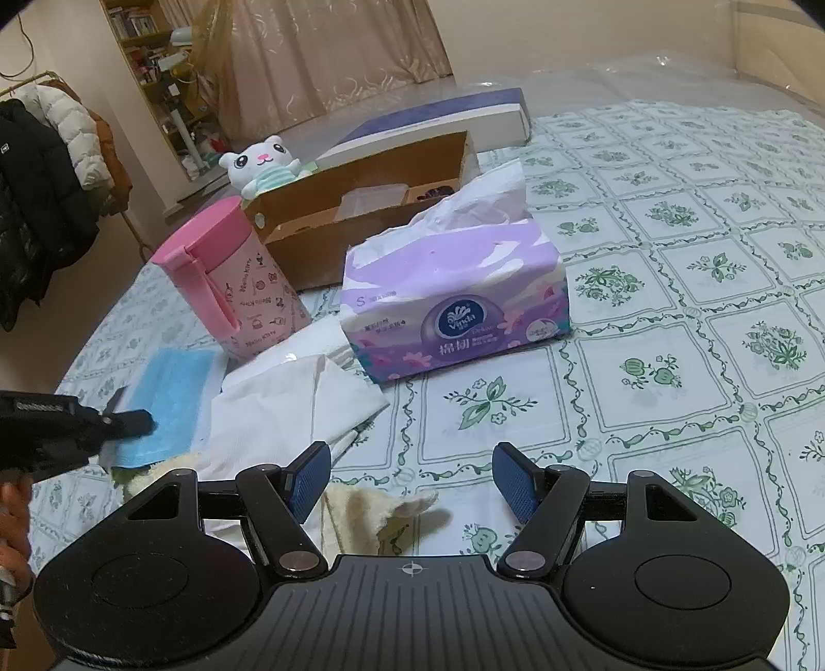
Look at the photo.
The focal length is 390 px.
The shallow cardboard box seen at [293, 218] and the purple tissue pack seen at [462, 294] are four hundred forty-three millimetres apart.
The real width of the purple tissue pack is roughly eighty-one millimetres.
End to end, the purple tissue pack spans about one hundred thirty-two millimetres.
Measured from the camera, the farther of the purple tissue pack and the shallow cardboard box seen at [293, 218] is the shallow cardboard box.
